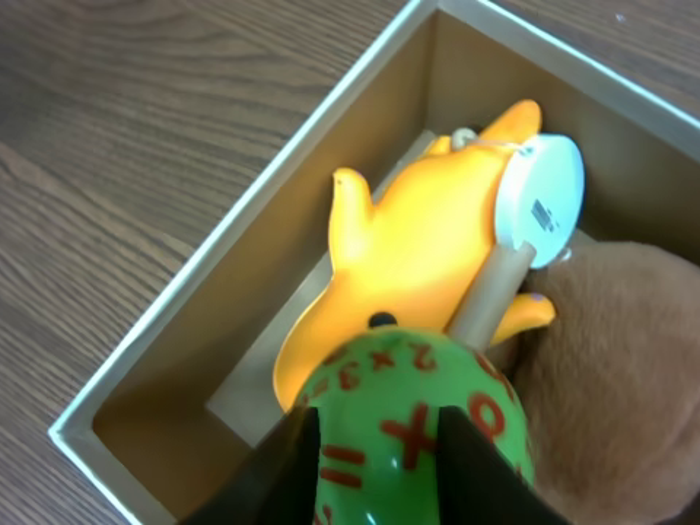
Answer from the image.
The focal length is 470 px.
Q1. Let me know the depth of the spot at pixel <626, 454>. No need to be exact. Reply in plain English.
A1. Estimated at 13 cm.

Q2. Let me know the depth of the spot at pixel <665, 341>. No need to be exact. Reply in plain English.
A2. Estimated at 14 cm.

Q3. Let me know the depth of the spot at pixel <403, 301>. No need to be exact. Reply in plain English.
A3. Estimated at 17 cm.

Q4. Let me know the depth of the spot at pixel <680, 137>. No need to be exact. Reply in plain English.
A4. Estimated at 14 cm.

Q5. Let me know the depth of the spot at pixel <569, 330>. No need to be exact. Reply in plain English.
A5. Estimated at 15 cm.

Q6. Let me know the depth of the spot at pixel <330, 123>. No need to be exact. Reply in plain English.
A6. Estimated at 15 cm.

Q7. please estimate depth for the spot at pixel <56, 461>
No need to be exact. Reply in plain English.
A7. It's roughly 24 cm from the lens.

